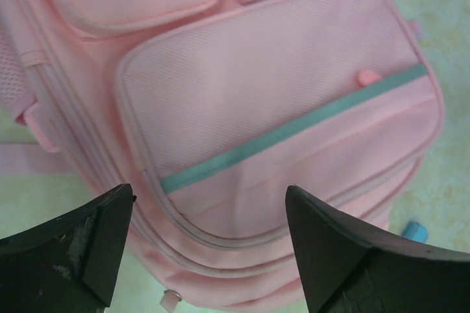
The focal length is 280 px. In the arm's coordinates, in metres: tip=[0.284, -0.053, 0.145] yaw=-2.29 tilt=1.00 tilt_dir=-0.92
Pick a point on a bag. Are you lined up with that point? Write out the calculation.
Bag: pixel (213, 101)
Going straight down, the gripper lands at: (196, 192)
Error right in the image ≈ 0.014 m
Error up in the image ≈ 0.060 m
Image right, in the arm's axes = (cos(yaw), sin(yaw)) = (cos(-2.29), sin(-2.29)) = (-0.659, -0.752)
Image up, in the arm's axes = (-sin(yaw), cos(yaw)) = (0.752, -0.659)
Move = error right × image right + error up × image up = 0.014 × (-0.659, -0.752) + 0.060 × (0.752, -0.659) = (0.036, -0.050) m
Target = tip + move = (0.284, -0.053) + (0.036, -0.050) = (0.320, -0.103) m
Distance to move = √(0.036² + (-0.050)²) = 0.062 m
Lined up (within 0.02 m)? 0.062 ≥ 0.02, so no
